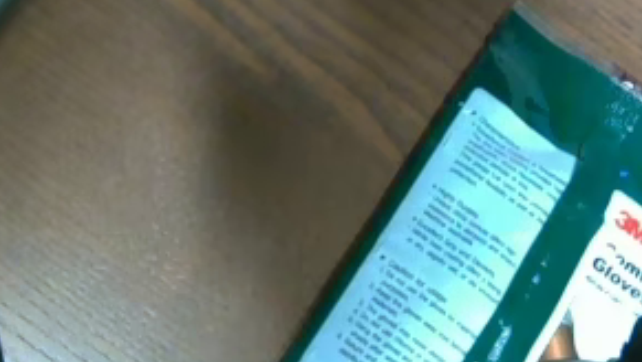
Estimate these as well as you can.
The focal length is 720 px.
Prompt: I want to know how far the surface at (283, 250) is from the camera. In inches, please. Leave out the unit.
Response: 10.8

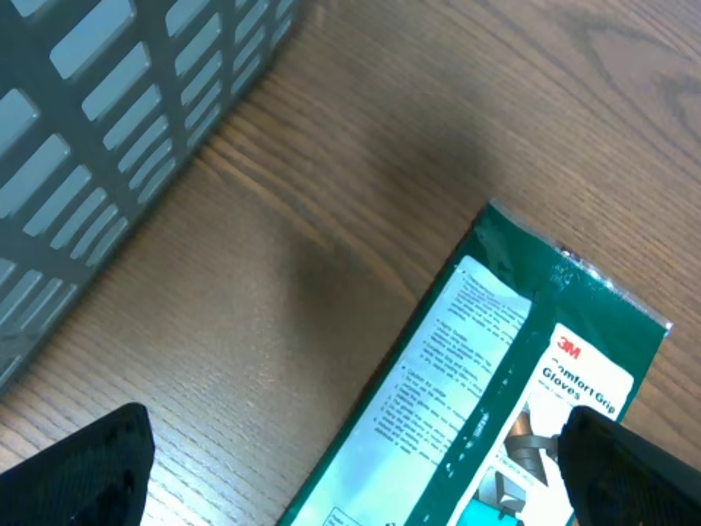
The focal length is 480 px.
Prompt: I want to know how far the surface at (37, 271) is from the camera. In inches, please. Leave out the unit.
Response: 6.5

